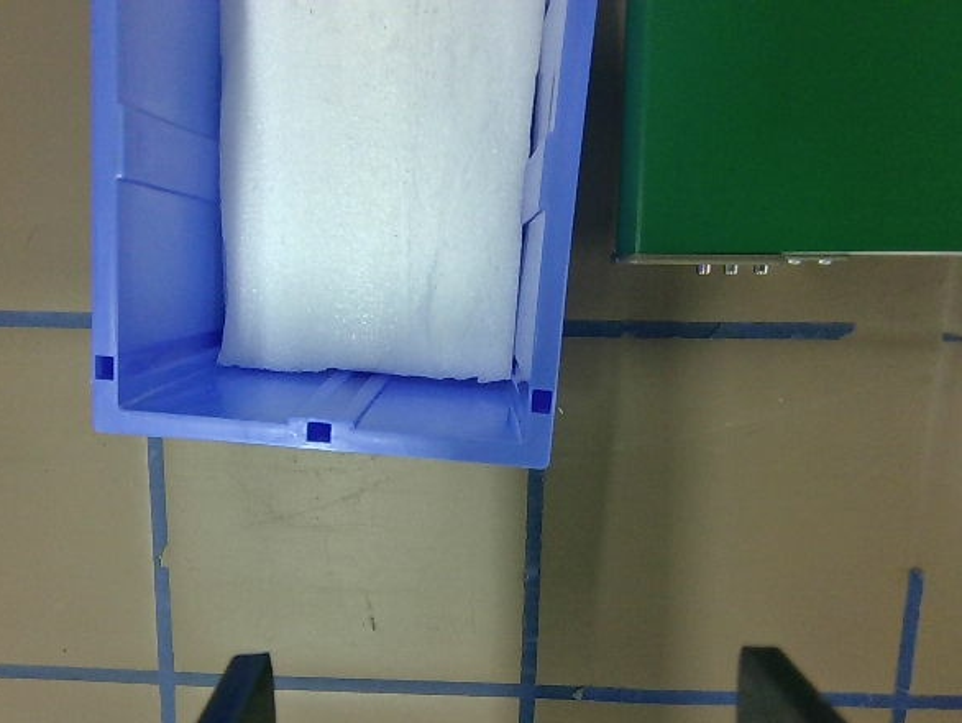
**Looking down the gripper's axis, how far ahead of the tips is the blue bin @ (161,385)? Give it in m. Digits only.**
0.211

**Left or right of the gripper: the blue bin?**
left

**Relative to the claw's center line in the wrist camera, how far up or down is the blue bin? Give it in m. Digits only. Use signs: + is down.**
-0.040

